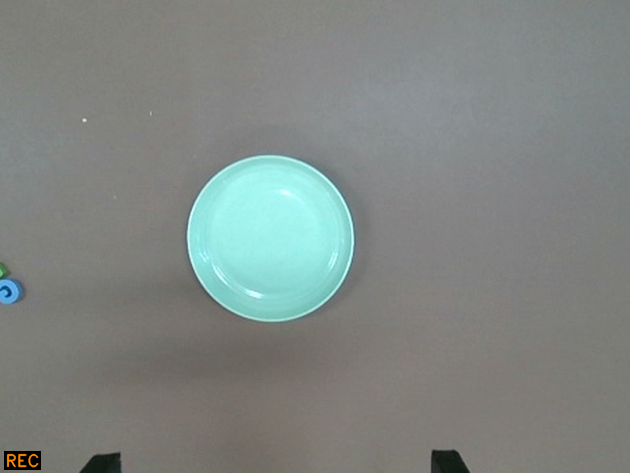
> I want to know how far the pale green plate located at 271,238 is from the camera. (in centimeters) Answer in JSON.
{"value_cm": 64.2}
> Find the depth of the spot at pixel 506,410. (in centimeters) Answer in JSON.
{"value_cm": 66.2}
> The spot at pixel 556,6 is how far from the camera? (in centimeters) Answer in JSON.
{"value_cm": 60.8}
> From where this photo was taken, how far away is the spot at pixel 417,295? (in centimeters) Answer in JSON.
{"value_cm": 64.8}
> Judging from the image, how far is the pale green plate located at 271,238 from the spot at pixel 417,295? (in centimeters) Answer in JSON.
{"value_cm": 19.4}
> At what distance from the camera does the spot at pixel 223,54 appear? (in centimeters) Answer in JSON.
{"value_cm": 62.3}
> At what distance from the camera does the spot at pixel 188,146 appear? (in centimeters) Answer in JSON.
{"value_cm": 63.6}
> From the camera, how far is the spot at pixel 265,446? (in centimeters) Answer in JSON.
{"value_cm": 67.5}
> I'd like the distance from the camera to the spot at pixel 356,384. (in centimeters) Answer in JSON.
{"value_cm": 66.2}
